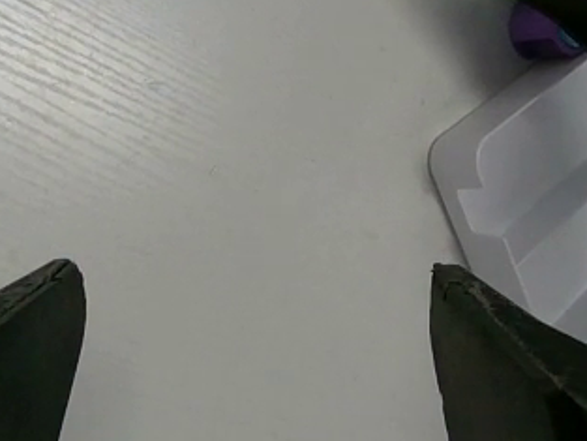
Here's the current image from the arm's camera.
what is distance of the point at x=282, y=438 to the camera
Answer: 386 mm
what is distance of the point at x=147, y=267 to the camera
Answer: 336 mm
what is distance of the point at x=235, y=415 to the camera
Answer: 369 mm
